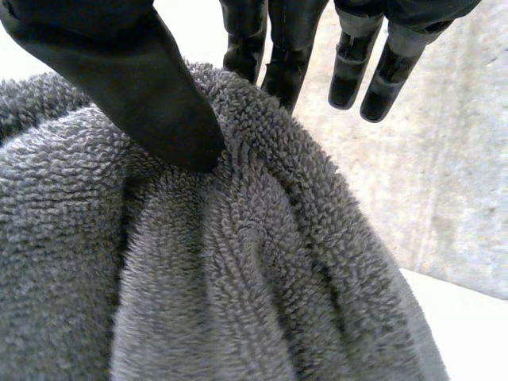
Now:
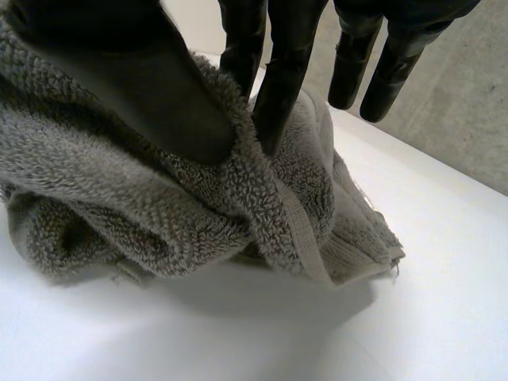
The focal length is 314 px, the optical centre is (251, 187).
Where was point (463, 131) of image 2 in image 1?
[482, 255]
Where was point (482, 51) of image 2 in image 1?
[465, 178]
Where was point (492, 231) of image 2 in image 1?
out of view
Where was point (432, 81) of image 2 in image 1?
[427, 210]
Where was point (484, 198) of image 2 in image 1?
out of view
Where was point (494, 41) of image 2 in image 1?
[472, 169]
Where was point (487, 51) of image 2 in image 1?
[470, 178]
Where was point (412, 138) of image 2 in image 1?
[429, 269]
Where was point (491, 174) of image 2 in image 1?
out of view
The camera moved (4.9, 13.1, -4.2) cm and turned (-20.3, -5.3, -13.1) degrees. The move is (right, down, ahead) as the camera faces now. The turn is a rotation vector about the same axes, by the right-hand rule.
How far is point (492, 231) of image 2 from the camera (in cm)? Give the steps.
Same point in image 1: out of view, so can't triangulate
Estimated depth ≈ 39.8 cm
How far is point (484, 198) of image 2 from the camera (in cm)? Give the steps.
Same point in image 1: out of view, so can't triangulate
Estimated depth ≈ 50.4 cm
